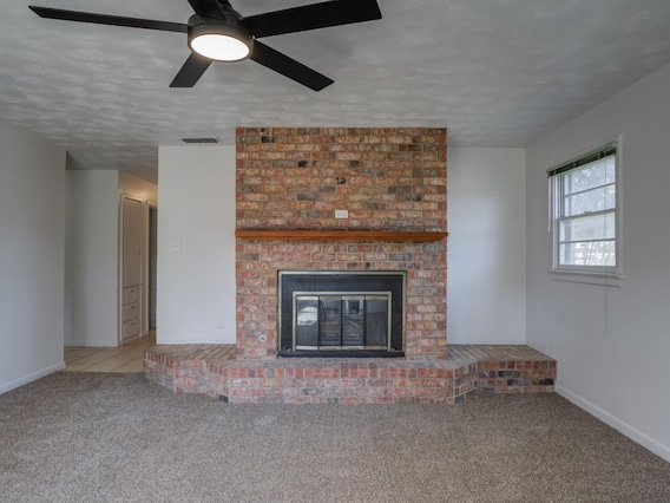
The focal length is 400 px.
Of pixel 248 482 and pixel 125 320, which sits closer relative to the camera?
pixel 248 482

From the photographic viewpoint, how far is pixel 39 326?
13.3ft

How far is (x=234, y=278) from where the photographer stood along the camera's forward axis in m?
4.30

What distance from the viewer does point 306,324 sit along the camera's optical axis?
12.3 feet

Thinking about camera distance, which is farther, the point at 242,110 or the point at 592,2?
the point at 242,110

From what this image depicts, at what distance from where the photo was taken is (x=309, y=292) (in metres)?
3.74

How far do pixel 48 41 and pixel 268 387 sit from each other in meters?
2.78

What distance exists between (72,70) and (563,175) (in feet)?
13.0

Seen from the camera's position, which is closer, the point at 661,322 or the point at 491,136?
the point at 661,322

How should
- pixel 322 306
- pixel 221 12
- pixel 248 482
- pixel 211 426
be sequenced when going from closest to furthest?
pixel 221 12 → pixel 248 482 → pixel 211 426 → pixel 322 306

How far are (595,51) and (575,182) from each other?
1.50 meters

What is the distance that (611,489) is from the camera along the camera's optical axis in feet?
7.01

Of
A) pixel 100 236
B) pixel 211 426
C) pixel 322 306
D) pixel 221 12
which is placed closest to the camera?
pixel 221 12

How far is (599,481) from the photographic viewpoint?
2216mm

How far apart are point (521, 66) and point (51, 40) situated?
107 inches

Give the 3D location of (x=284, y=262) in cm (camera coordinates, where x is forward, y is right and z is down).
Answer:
(371, -46, 10)

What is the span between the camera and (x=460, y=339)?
4254 mm

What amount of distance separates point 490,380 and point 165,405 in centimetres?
280

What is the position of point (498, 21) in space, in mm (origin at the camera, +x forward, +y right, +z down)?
(2010, 817, -1148)

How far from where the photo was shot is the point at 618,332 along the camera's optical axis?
2886 mm

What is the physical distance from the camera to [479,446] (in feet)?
8.58

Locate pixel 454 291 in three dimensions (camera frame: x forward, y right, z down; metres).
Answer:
(4.26, 1.27, 0.42)

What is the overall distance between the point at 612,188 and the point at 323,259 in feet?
7.77
